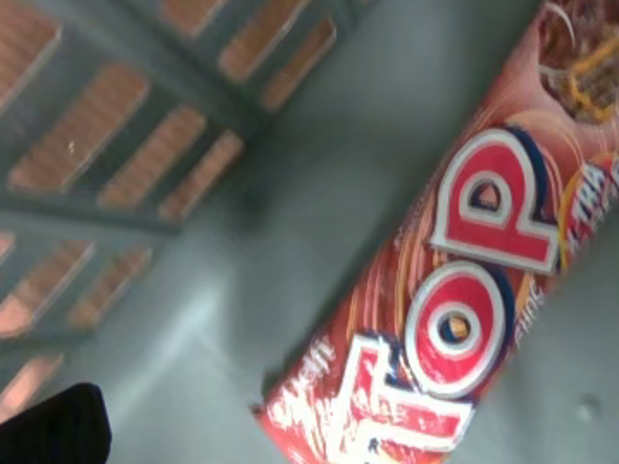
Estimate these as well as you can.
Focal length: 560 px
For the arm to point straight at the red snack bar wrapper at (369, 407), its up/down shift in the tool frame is 1.2 in down.
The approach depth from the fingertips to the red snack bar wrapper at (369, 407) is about 1.3 in.
